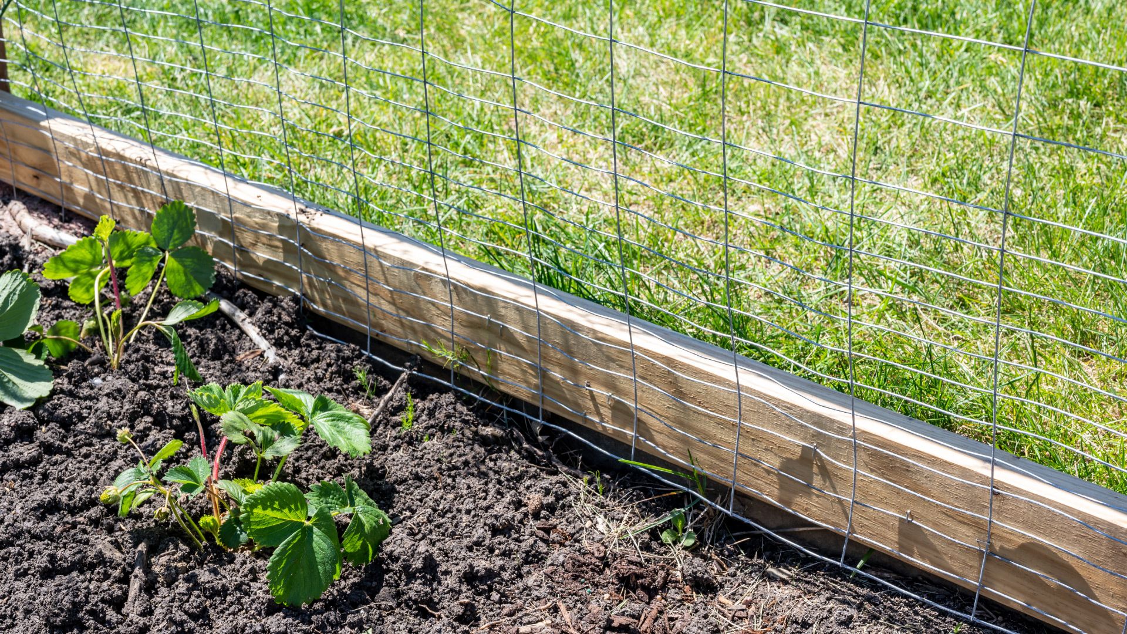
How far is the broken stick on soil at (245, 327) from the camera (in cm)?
241.8
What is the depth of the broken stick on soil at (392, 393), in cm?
225.4
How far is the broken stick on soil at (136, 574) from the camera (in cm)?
180.9
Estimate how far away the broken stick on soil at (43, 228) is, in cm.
277.0
